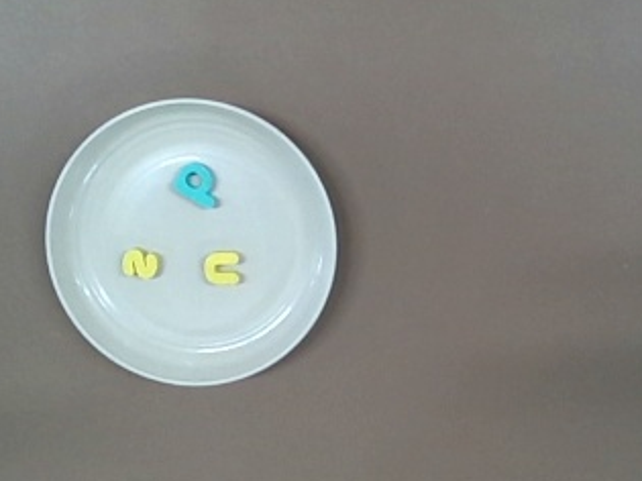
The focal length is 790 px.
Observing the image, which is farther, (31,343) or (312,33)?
(31,343)

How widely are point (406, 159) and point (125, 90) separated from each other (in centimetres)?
20.0

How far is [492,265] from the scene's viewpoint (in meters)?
0.556

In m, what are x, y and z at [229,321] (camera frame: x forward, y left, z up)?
(0.567, 0.065, -0.057)

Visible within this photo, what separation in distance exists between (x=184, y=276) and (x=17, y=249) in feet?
0.401

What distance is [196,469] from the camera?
23.37 inches

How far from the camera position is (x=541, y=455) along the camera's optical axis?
0.578 meters

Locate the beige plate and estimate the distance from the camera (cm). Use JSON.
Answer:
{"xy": [282, 182], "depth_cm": 54.5}

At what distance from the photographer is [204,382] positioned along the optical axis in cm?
56.0

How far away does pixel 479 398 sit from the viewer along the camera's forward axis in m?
0.572

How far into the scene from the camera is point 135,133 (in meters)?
0.542

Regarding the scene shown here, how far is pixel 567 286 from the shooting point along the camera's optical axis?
0.555m

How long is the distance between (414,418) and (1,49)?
1.282 ft

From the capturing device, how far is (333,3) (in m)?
0.530

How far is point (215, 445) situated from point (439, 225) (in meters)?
0.232

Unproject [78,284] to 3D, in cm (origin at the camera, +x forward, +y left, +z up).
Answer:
(56.0, 17.0, -3.1)
